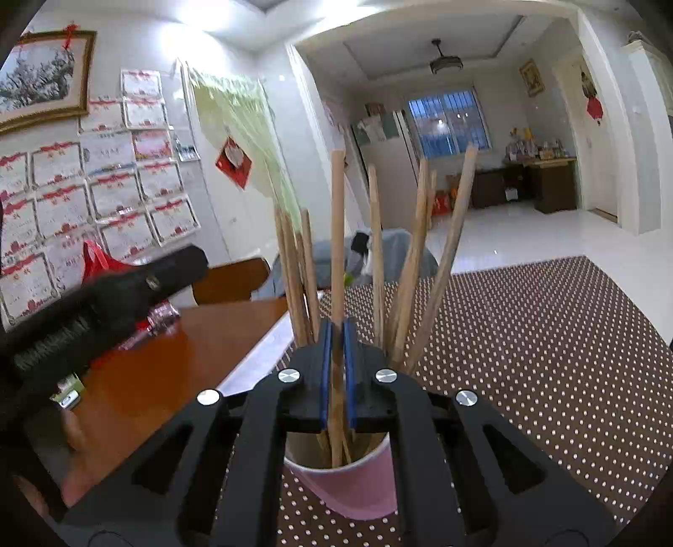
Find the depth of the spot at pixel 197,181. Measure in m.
1.26 m.
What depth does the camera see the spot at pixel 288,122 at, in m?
2.05 m.
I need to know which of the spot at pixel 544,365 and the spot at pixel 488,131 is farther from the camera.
The spot at pixel 488,131.
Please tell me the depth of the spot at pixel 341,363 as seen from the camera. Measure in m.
0.13 m.
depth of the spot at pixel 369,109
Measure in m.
3.31 m.
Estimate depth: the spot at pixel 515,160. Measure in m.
3.20 m.
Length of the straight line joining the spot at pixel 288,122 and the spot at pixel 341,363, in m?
2.35 m.
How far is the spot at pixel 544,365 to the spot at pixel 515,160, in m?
4.29 m.
